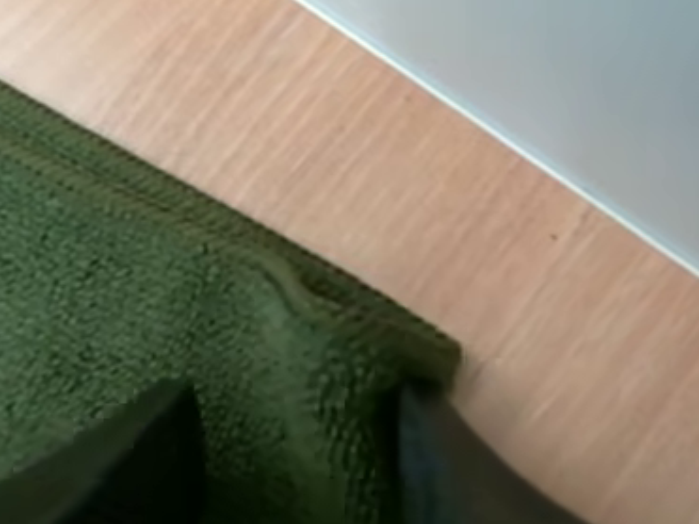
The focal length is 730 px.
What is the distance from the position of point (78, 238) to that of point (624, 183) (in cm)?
10.3

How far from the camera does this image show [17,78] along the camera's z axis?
0.170m

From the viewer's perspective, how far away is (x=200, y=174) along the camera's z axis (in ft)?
0.498

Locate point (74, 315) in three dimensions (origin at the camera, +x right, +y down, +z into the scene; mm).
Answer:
(-50, 10, 136)

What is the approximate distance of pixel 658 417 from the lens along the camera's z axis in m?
0.119

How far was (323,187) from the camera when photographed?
0.477 feet

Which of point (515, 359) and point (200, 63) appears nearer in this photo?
point (515, 359)

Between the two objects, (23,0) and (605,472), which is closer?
(605,472)

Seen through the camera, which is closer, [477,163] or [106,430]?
[106,430]

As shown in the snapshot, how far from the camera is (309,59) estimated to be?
0.156 metres

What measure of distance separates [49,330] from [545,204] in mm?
94

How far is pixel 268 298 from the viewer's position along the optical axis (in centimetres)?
12.9

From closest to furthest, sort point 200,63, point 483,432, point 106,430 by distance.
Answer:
1. point 106,430
2. point 483,432
3. point 200,63

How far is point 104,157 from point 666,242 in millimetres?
111

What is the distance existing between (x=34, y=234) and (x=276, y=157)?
4.9 cm

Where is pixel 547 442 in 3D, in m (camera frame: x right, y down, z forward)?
(0.033, 0.030, 0.122)

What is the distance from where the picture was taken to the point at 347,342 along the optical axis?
0.394ft

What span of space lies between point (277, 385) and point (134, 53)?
88 millimetres

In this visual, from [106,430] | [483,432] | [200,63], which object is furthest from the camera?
[200,63]

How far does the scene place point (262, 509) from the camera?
12.0cm

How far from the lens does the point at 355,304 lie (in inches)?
5.15

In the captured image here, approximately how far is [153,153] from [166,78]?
19mm

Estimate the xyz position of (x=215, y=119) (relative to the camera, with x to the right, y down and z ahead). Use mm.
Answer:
(-28, -30, 155)
